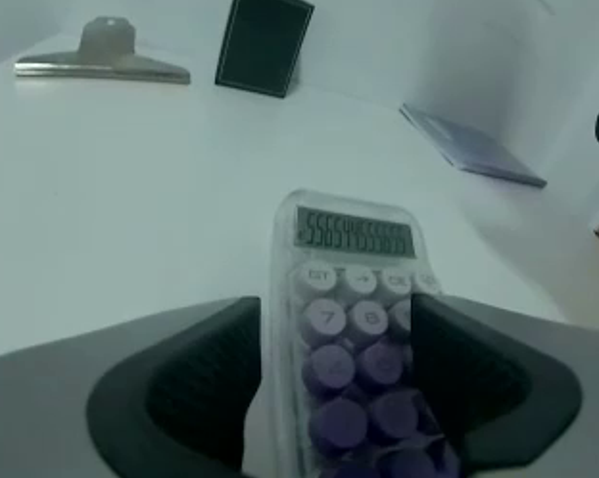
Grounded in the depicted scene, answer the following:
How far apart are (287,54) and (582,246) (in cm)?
52.3

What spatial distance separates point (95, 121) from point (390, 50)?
1.412 feet

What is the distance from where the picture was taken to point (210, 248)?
185 millimetres

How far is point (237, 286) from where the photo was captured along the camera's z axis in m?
0.174

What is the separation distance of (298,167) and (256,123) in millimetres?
78

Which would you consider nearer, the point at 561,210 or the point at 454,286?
the point at 454,286

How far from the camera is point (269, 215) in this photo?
21.7 cm

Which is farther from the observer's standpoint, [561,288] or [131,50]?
[131,50]

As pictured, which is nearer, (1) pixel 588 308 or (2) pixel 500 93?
(1) pixel 588 308

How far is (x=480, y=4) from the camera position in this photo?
0.332 m

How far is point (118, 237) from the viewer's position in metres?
0.169

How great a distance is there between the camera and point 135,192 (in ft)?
0.631

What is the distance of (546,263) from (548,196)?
24.7 centimetres

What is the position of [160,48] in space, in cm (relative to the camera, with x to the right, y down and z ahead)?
(-21.5, -26.3, 35.0)

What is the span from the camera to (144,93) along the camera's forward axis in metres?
0.269

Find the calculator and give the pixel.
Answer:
(352,352)

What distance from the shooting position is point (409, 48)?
0.392m

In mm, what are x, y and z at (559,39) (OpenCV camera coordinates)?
(574, -410, 380)
